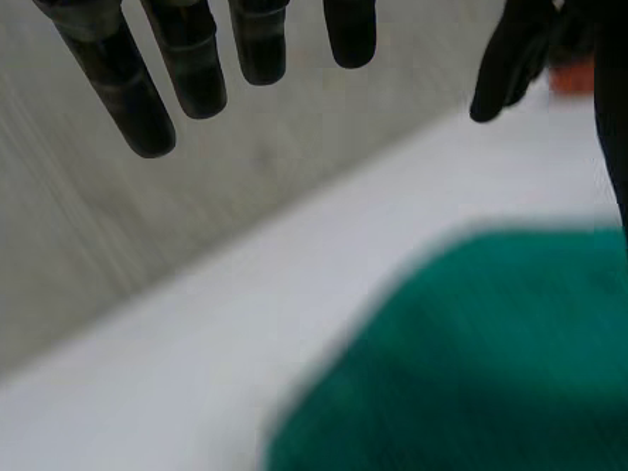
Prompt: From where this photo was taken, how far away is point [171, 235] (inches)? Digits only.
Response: 25.6

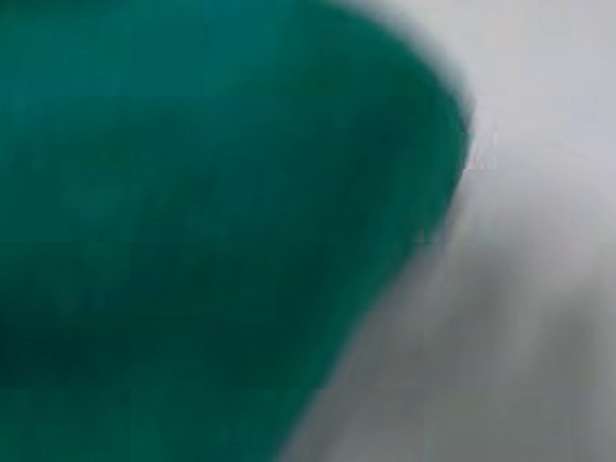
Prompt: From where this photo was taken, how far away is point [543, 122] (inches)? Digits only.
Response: 13.1

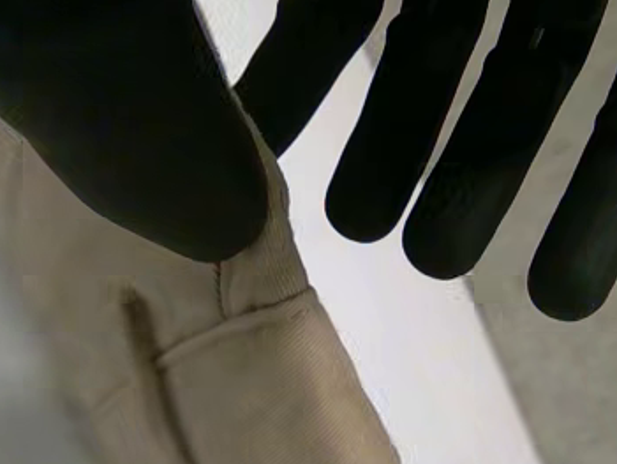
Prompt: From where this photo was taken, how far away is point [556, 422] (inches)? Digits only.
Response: 28.1

